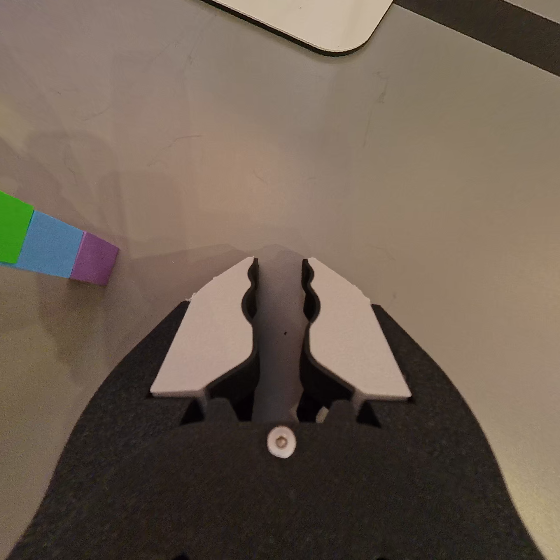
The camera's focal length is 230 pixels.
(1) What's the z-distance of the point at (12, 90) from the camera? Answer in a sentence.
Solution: The range from the camera to the point at (12, 90) is 6.7 in.
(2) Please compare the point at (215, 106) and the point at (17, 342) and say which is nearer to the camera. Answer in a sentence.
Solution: Of the point at (215, 106) and the point at (17, 342), the shallower in depth is the point at (17, 342).
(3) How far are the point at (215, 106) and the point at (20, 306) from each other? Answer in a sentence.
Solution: The distance separating the point at (215, 106) and the point at (20, 306) is roughly 7.1 in.
